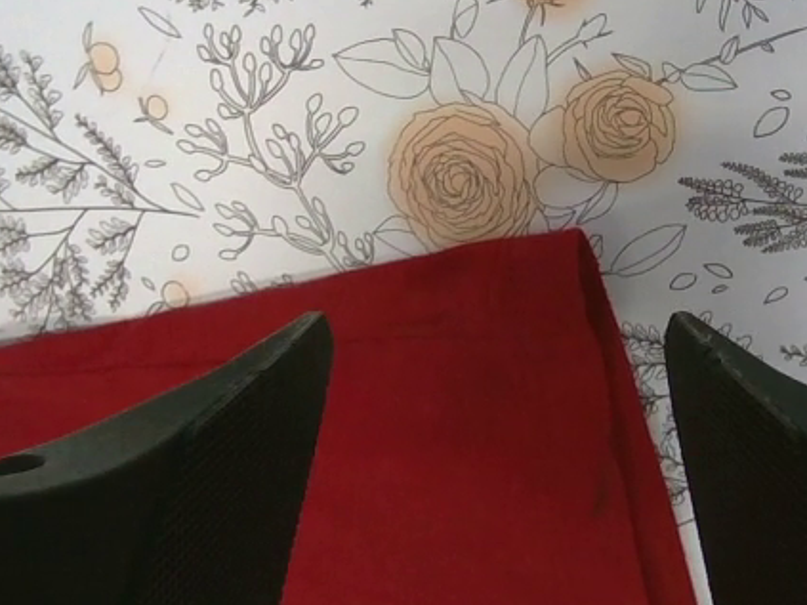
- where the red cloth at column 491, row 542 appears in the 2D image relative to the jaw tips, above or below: below
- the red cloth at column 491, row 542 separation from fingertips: 90 mm
